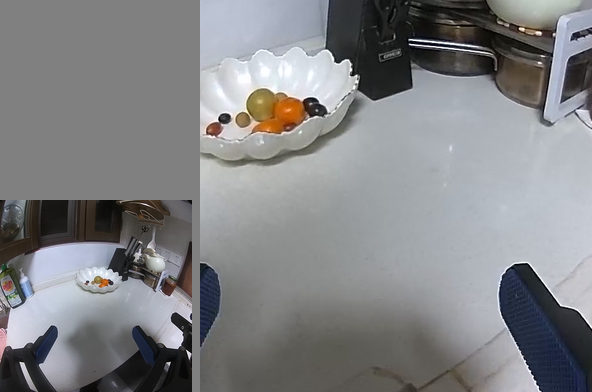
(1) Does the spot at pixel (336, 284) appear closer to the camera than the knife block @ (370, 21) in this picture?
Solution: yes
(2) How much distance lies between the knife block @ (370, 21) and the spot at pixel (348, 373), point to point?
Solution: 47.2 cm
(3) Estimate the camera's range to the spot at pixel (420, 226).
Solution: 41.7 cm
(4) Say which is more distant from the camera: the spot at pixel (433, 94) or the spot at pixel (496, 331).
Solution: the spot at pixel (433, 94)
(5) Say the depth of the spot at pixel (580, 261).
Solution: 37.3 cm
(6) What is the distance between the spot at pixel (336, 284) and the spot at pixel (580, 261), measured point to point?
Solution: 24.4 cm
(7) In terms of distance to the camera, which is greater: the spot at pixel (461, 111) or the spot at pixel (348, 373)?
Solution: the spot at pixel (461, 111)
(8) how far away is the spot at pixel (420, 226) from the spot at pixel (496, 331)
Solution: 14.2 cm
